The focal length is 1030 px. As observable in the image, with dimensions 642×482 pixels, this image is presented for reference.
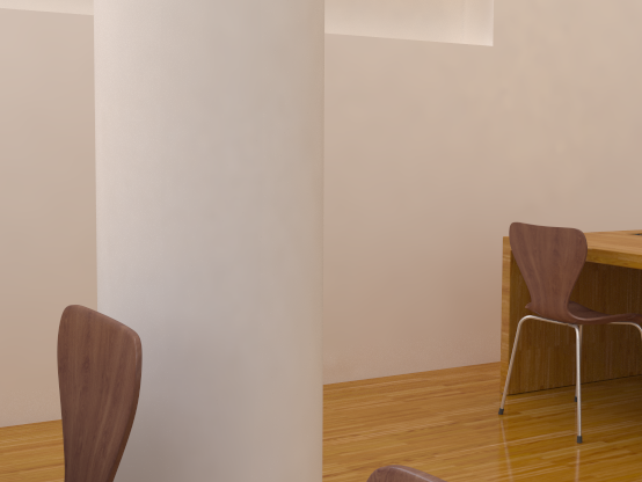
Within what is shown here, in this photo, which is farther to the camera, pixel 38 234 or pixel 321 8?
pixel 38 234

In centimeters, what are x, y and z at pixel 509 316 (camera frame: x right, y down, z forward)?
(72, 29, 387)

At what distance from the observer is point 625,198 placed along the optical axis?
4809 mm

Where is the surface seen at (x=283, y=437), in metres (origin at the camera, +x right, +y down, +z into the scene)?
(-0.07, 0.36, 1.88)

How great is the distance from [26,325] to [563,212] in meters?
2.40

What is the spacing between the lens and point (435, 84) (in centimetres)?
424

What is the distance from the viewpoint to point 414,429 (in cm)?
345

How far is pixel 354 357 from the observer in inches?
164

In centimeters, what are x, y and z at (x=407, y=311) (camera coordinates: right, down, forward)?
(36, 29, 427)

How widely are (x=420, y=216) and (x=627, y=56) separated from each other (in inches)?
54.1

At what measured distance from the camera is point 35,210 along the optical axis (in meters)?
3.52

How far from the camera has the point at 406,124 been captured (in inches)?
165

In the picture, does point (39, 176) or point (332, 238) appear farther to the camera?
point (332, 238)

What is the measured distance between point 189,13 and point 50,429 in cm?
212

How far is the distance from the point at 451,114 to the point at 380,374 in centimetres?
113

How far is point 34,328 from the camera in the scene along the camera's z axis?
3.55 meters

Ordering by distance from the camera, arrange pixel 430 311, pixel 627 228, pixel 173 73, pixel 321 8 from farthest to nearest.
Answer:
pixel 627 228 → pixel 430 311 → pixel 321 8 → pixel 173 73

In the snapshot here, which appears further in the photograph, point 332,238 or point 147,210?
point 332,238

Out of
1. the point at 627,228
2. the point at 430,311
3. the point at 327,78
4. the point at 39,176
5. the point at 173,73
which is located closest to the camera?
the point at 173,73

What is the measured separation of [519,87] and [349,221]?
103 centimetres

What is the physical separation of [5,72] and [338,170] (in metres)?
1.29

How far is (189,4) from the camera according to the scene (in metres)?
1.75

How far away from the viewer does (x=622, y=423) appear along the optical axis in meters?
3.50
